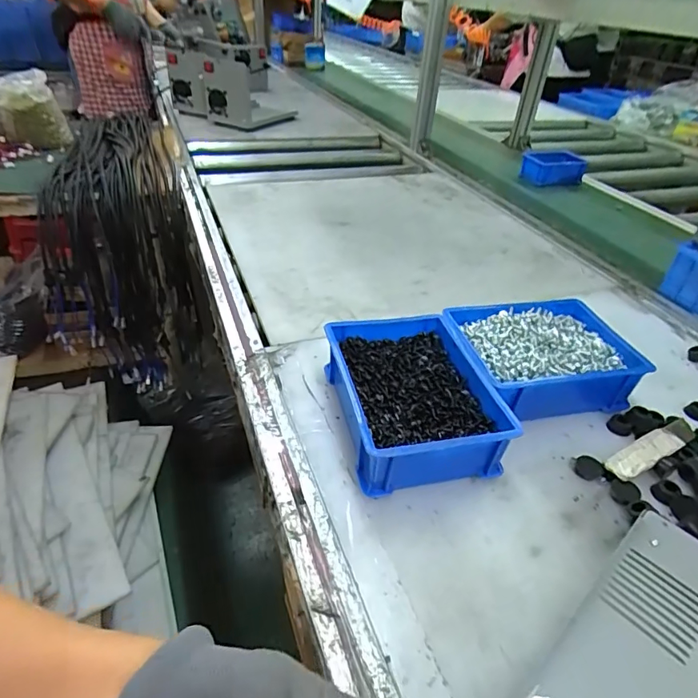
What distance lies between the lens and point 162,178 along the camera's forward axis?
105.4 cm

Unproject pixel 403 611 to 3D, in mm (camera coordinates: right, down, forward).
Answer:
(40, 196, 354)

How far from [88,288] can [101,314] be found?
0.070m

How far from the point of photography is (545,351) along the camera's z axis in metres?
0.530

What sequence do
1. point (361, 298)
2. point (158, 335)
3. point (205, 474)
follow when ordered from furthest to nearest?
point (205, 474) > point (158, 335) > point (361, 298)

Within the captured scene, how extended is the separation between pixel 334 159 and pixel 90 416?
92.4 centimetres

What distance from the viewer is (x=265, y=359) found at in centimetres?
57.3

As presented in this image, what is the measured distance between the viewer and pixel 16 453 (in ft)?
2.993

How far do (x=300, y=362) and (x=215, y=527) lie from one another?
869 mm

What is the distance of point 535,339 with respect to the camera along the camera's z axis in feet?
1.783

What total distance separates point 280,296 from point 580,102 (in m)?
2.215

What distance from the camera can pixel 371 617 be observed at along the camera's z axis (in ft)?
1.147

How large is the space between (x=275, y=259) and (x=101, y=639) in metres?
0.606

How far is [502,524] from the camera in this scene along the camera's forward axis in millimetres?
418

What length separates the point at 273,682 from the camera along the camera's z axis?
240 mm

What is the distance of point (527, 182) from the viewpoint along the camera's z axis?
1.182 meters

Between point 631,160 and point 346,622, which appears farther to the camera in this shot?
point 631,160

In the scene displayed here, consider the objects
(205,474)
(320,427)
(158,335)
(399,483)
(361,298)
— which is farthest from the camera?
(205,474)

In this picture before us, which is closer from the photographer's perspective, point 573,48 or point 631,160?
point 631,160

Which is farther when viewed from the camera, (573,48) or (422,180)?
(573,48)

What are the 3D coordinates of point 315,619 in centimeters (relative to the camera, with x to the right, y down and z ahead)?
(-2.4, 19.6, 34.3)

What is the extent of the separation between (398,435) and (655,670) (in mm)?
235

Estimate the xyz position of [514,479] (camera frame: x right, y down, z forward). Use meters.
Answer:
(0.159, 0.126, 0.456)
